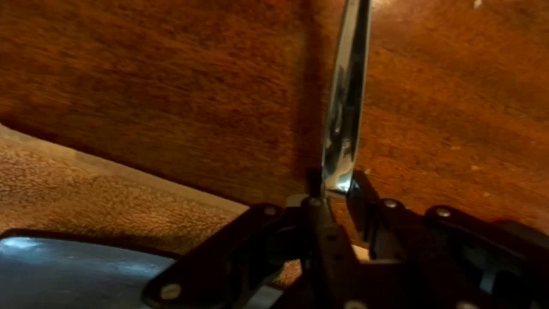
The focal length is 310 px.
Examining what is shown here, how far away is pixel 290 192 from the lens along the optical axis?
185mm

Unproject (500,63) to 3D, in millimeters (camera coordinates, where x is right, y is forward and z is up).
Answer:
(121, 170, 50)

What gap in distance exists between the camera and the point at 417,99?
17.2cm

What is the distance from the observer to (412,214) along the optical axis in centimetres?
12.2

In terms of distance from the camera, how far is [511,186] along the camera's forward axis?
8.21 inches

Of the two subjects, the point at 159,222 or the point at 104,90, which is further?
the point at 159,222

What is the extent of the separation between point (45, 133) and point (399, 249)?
0.162 metres

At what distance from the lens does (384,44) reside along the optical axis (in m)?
0.157

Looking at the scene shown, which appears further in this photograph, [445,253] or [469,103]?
[469,103]

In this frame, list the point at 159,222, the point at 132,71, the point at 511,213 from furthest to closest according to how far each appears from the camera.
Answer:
the point at 511,213 → the point at 159,222 → the point at 132,71

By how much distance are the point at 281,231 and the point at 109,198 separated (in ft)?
0.313

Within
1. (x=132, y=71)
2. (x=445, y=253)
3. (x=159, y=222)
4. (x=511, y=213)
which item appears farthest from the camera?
(x=511, y=213)

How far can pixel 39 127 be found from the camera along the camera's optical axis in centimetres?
14.9

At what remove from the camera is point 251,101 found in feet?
0.521

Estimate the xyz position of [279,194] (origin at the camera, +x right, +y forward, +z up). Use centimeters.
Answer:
(0.2, 18.4, -2.3)

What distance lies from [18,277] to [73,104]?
3.21 inches

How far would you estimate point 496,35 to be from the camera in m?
0.163

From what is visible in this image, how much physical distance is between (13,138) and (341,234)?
0.151 m

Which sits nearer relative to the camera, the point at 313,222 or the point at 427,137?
the point at 313,222

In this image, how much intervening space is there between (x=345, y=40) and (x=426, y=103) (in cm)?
7.0

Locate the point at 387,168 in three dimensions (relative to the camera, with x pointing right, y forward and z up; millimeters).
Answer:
(66, 188, -8)

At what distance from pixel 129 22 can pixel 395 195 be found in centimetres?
17.2

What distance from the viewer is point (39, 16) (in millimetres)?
131
